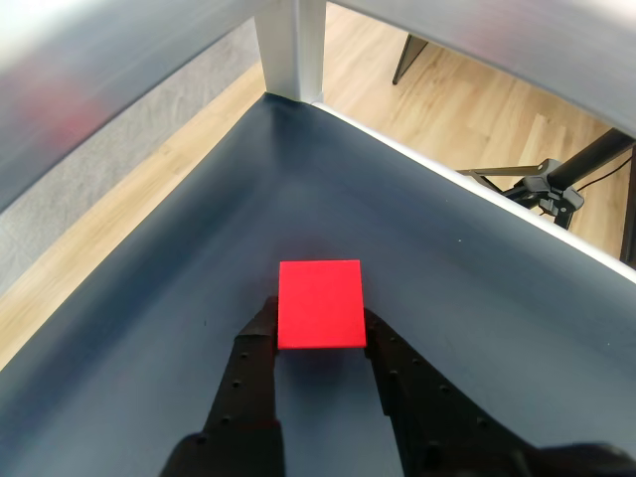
Please work out how wide the small bright red cube at column 321, row 308 is. (Unit: cm) Use a full sentence.
To fit around the small bright red cube at column 321, row 308, the fingers should spread 3.5 cm.
Depth of the tripod at column 547, row 184 from the viewer? (Unit: cm) Use a full sentence.
Looking through the camera, the tripod at column 547, row 184 is about 38.5 cm away.
